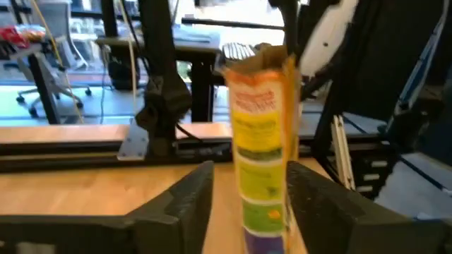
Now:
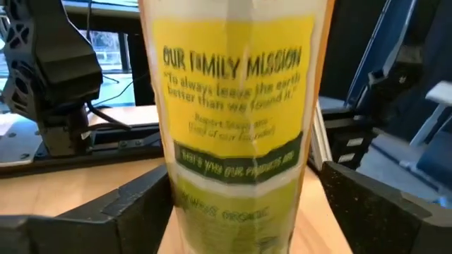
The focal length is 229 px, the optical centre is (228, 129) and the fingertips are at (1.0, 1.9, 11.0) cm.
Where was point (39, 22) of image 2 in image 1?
[165, 77]
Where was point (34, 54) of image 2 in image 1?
[162, 95]
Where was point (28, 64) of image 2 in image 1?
[158, 101]
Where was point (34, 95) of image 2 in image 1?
[156, 118]
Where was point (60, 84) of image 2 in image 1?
[171, 112]
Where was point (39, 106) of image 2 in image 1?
[156, 124]
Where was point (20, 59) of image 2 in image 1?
[153, 98]
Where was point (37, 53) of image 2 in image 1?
[163, 95]
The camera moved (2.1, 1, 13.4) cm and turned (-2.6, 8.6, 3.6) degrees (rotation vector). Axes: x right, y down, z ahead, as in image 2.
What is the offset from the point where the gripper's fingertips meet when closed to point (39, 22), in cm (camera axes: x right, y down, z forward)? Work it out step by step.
In image 1: (165, 77)
Lens distortion: small
With the camera's turn undone = (165, 77) rotated by (2.6, -8.6, -3.6) degrees = (121, 68)
Shift in x = 121 − 39 = 82 px
Pixels from centre = 121 − 228 = -107 px
Depth = (focal length × move right − pixels from centre × move ahead) / shift = (229 × 2.1 − (-107) × 13.4) / 82 = (480.9 − (-1433.8)) / 82 = 1914.7 / 82 = 23.4 cm
Right of the camera ≈ -19.6 cm
Down from the camera ≈ -11.1 cm
From the fingertips = (right, down, depth) − fingertips = (-19.6, -11.1, 23.4) − (1.0, 1.9, 11.0) = (-20.6, -13.0, 12.4) cm
If I closed now, would that point be between the fingertips? no
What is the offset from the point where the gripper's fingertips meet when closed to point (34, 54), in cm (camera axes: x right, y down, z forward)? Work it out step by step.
In image 1: (162, 95)
Lens distortion: small
With the camera's turn undone = (162, 95) rotated by (2.6, -8.6, -3.6) degrees = (120, 88)
Shift in x = 120 − 34 = 86 px
Pixels from centre = 120 − 228 = -108 px
Depth = (focal length × move right − pixels from centre × move ahead) / shift = (229 × 2.1 − (-108) × 13.4) / 86 = (480.9 − (-1447.2)) / 86 = 1928.1 / 86 = 22.4 cm
Right of the camera = (x − centre x) × depth / focal length = (34 − 228) × 22.4 / 229 = -19.0 cm
Down from the camera = (y − centre y) × depth / focal length = (54 − 129) × 22.4 / 229 = -7.3 cm
From the fingertips = (right, down, depth) − fingertips = (-19.0, -7.3, 22.4) − (1.0, 1.9, 11.0) = (-20.0, -9.2, 11.4) cm
If I closed now, would that point be between the fingertips? no
